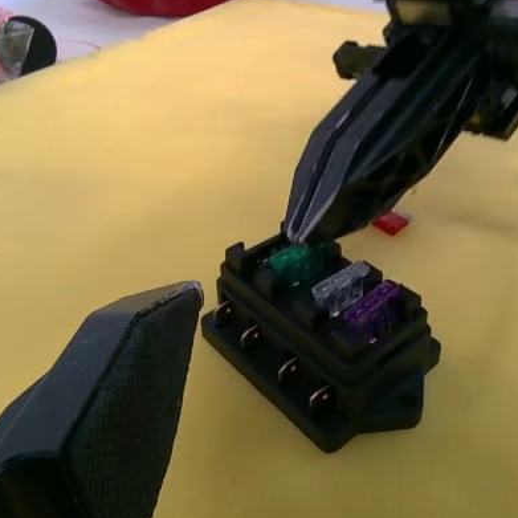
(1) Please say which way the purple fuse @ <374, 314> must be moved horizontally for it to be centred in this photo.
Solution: Left
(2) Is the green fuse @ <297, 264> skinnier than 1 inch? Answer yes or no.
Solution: Yes
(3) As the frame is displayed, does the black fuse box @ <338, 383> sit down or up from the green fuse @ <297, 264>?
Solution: Down
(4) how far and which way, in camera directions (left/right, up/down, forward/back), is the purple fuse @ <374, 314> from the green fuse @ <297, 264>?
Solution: 0.9 inches to the right, 0.5 inches down and 0.5 inches back
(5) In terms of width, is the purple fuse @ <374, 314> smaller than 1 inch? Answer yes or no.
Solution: Yes
